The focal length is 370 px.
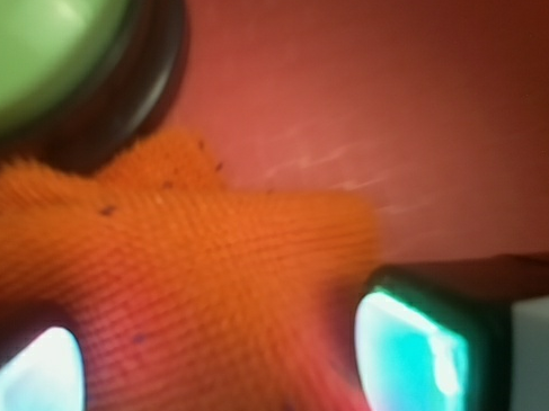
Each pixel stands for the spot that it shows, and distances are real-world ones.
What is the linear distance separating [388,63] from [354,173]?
3.1 centimetres

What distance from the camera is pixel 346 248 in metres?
0.08

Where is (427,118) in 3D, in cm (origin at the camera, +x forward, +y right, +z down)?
(9.6, 3.8, -2.2)

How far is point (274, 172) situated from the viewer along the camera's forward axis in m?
0.09

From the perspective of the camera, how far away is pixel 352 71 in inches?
3.78

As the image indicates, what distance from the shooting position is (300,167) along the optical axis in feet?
0.30

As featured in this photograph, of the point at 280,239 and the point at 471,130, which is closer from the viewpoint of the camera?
the point at 280,239

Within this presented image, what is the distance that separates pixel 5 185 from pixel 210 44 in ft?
0.19

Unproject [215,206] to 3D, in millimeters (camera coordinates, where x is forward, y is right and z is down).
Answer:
(74, -12, 0)

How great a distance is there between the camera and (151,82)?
78 millimetres

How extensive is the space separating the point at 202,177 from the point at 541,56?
9.9cm

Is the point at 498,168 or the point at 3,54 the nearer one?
the point at 3,54

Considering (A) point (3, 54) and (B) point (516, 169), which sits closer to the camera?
(A) point (3, 54)

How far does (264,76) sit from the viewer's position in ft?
0.31

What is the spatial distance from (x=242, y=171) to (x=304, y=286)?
0.099 feet

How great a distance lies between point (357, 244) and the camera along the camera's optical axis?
8.4cm

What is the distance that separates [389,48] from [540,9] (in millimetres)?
50

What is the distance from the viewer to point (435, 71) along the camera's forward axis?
0.10m

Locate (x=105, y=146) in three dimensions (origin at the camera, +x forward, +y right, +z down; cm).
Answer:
(7.5, -3.6, -1.2)

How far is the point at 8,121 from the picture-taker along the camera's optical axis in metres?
0.06
